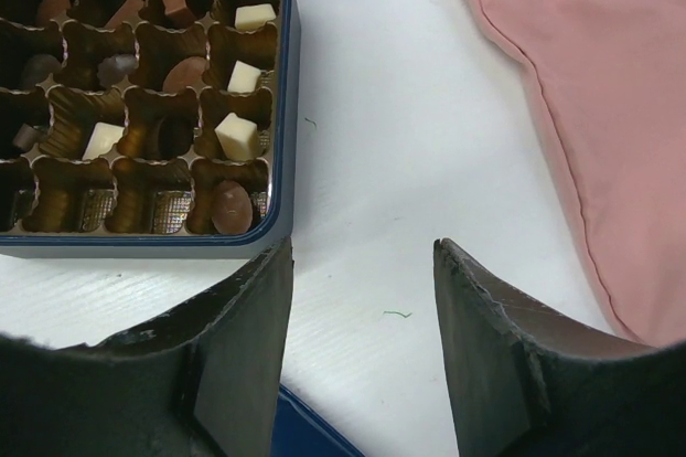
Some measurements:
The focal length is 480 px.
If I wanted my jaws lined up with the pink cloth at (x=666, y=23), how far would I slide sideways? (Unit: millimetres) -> 193 millimetres right to line up with the pink cloth at (x=666, y=23).
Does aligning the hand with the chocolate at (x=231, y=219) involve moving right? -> No
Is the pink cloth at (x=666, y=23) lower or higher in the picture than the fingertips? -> In the picture, the pink cloth at (x=666, y=23) appears higher than the fingertips.
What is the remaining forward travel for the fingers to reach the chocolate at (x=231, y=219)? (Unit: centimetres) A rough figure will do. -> 8 centimetres along the approach axis.
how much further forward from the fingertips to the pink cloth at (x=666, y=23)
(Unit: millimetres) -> 194 millimetres more.
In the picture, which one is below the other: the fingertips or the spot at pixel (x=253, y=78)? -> In the picture, the fingertips are below the spot at pixel (x=253, y=78).
